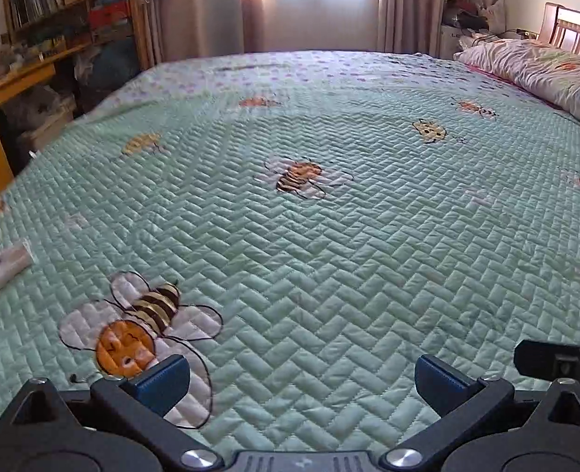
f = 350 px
[request] Quick one: depth of the bed located at (345, 240)?
[reply] 38.0cm
[request] Given 20cm, is the point at (284, 219) nearer the camera than that?
[reply] no
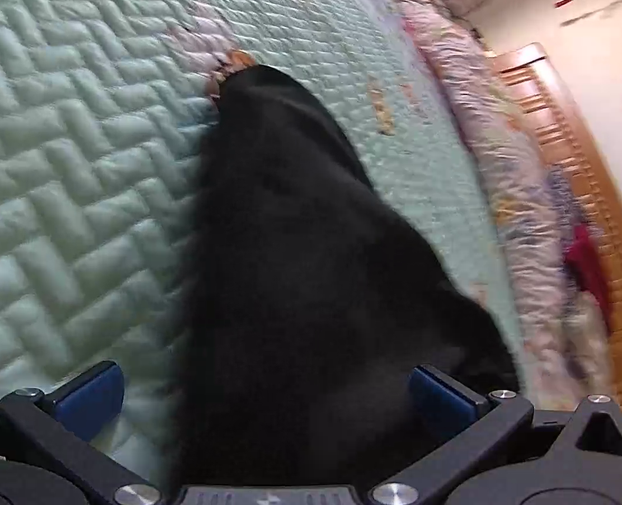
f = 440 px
[request] Quick one: depth of the point at (590, 196)?
[reply] 152.4cm
[request] Given 180cm, is the point at (577, 252) nearer the camera than that?
[reply] yes
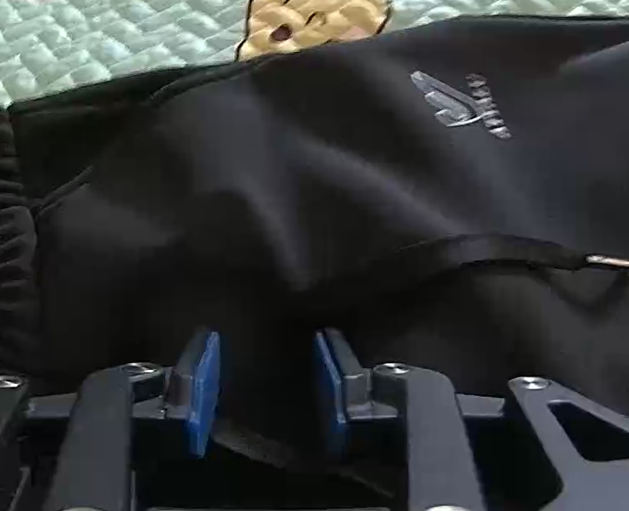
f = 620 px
[request] Quick one: depth of the drawstring located at (511, 257)?
[reply] 17.4cm
[request] Given 30cm, is the point at (271, 424) nearer the camera than that?
[reply] yes
